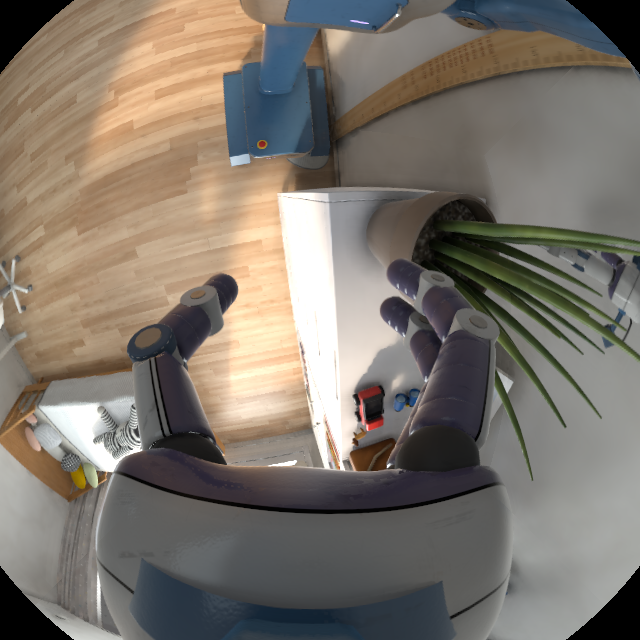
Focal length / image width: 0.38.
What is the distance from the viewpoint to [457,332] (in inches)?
2.71

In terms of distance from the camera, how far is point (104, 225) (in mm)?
1047

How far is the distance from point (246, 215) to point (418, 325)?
4.732 feet

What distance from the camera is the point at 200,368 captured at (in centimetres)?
175.4

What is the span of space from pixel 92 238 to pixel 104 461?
202.4cm

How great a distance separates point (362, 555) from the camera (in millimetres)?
19

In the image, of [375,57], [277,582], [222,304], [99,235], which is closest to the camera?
[277,582]

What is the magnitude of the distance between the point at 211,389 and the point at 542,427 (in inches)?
83.76

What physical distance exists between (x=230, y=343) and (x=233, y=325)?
0.517 feet

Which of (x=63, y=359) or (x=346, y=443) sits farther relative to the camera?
(x=63, y=359)

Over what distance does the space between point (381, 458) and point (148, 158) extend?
1875 millimetres

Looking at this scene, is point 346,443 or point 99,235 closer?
point 346,443

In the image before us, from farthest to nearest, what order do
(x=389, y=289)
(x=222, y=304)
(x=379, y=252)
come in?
(x=389, y=289) → (x=379, y=252) → (x=222, y=304)

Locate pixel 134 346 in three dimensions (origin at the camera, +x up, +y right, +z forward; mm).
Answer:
(-10, -68, 71)

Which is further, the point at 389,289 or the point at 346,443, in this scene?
the point at 346,443

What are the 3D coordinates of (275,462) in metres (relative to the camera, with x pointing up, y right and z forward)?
(-1.418, -0.443, 2.110)

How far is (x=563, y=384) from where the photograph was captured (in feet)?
0.970

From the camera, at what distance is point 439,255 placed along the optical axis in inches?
10.65

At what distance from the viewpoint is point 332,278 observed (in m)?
0.422

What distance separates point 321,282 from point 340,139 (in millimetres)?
1102

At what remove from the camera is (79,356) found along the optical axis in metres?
1.379

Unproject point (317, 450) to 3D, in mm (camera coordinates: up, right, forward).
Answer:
(-1324, -25, 2226)

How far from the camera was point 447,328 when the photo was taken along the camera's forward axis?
0.079 m
